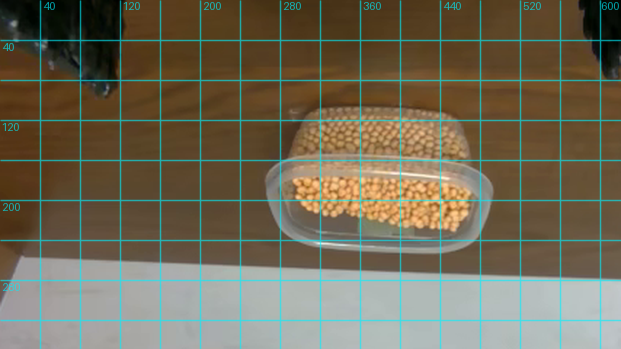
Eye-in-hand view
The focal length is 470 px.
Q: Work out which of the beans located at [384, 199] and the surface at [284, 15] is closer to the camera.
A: The surface at [284, 15]
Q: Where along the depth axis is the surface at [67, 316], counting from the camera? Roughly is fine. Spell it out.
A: Six hundred fifty-five millimetres
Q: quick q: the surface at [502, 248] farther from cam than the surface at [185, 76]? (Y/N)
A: Y
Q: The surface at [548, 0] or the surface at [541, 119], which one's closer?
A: The surface at [548, 0]
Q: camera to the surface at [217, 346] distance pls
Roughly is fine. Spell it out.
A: Five hundred ninety-two millimetres
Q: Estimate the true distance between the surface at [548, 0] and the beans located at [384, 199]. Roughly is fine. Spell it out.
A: One hundred seventy-two millimetres
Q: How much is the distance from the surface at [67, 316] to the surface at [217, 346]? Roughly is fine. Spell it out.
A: Two hundred seventeen millimetres
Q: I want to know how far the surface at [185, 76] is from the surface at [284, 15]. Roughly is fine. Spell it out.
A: Ninety-nine millimetres
